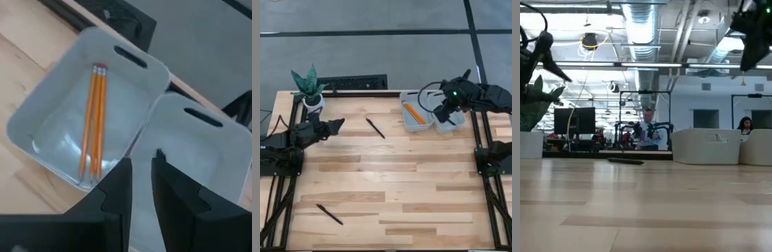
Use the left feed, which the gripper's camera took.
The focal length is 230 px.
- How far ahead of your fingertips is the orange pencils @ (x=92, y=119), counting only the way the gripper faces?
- That'd be 24.1 cm.
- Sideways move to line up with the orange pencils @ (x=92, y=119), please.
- My estimate is 5.2 cm to the left.
